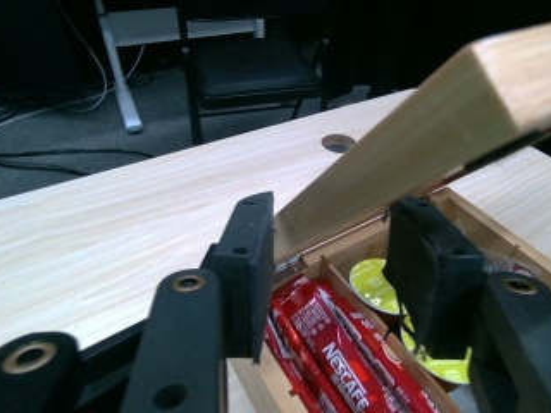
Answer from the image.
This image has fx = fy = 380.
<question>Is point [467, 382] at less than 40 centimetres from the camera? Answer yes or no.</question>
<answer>yes</answer>
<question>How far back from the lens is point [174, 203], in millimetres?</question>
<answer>Looks like 424 millimetres.</answer>
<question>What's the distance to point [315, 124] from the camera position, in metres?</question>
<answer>Looks like 0.560 metres.</answer>
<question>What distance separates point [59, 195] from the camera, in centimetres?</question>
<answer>Around 43.3 centimetres.</answer>
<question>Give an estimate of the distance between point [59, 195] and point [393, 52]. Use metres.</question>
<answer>About 1.510 metres, straight-line.</answer>
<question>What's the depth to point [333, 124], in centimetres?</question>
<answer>I'd say 56.1 centimetres.</answer>
